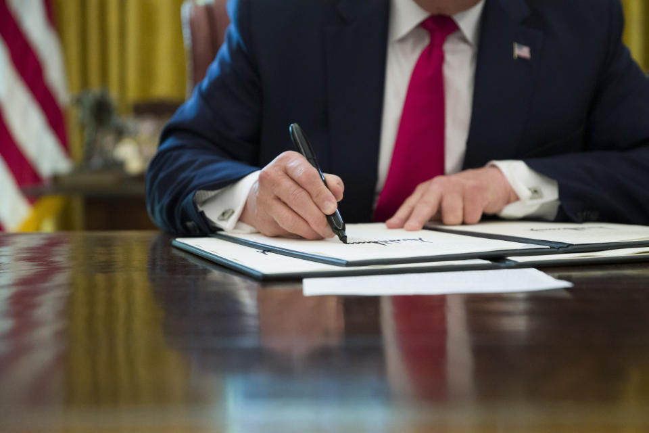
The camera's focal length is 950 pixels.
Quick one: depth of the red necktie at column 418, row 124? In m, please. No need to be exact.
Close to 1.27m.

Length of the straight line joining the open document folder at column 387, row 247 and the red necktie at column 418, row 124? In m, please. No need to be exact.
roughly 0.46m

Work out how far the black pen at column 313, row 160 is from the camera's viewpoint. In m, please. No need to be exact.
Somewhere near 0.96m.

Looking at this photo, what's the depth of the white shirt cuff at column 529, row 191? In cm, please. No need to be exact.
The camera is 114cm from the white shirt cuff at column 529, row 191.

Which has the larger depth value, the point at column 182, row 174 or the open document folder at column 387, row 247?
The more distant is the point at column 182, row 174.

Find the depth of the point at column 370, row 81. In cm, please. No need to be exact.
About 126cm from the camera.

